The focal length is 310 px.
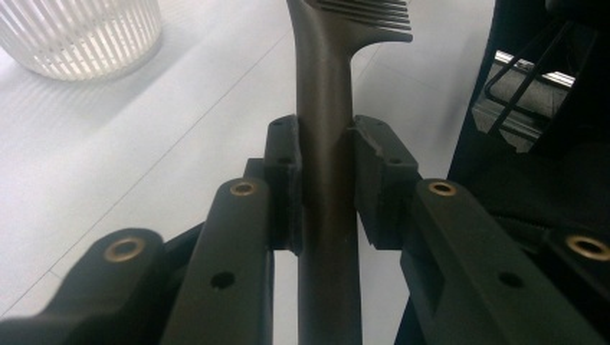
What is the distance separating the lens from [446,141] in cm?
28.0

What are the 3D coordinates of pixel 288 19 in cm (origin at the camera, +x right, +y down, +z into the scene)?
(-1.8, -16.9, 34.3)

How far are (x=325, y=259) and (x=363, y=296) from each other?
122 millimetres

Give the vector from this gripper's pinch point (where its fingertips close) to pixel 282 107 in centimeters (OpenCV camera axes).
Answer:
(-2.4, -5.3, 16.8)

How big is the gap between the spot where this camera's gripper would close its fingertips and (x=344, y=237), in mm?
28

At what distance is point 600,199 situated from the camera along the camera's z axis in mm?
254

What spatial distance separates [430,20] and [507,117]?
0.90 meters

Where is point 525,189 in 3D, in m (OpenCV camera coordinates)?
(0.189, 0.014, 0.266)

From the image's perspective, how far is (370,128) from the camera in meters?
0.10

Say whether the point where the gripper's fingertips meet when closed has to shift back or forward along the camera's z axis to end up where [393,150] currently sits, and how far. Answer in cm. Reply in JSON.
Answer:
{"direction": "back", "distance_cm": 1.7}

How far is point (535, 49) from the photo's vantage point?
102.2 centimetres

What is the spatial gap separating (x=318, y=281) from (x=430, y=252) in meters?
0.04

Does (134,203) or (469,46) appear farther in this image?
(469,46)

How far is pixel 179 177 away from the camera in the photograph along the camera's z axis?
0.23 m

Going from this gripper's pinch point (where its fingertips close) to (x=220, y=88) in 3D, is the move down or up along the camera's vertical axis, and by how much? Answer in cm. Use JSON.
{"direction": "up", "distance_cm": 7.0}

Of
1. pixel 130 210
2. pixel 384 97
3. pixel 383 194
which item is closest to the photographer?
pixel 383 194

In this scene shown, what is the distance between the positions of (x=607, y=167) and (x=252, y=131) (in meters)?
0.32

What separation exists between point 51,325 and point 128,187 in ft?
0.65

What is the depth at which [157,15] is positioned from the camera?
0.29 meters

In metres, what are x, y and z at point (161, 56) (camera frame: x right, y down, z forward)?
(-0.133, -0.108, 0.288)

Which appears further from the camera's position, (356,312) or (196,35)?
(196,35)

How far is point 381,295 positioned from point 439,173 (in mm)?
116

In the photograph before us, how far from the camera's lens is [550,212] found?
0.25 m

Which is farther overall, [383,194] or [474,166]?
[474,166]

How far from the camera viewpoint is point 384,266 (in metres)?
0.21

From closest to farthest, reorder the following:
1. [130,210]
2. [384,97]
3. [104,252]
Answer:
[104,252], [130,210], [384,97]

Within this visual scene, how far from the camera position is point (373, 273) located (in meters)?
0.21
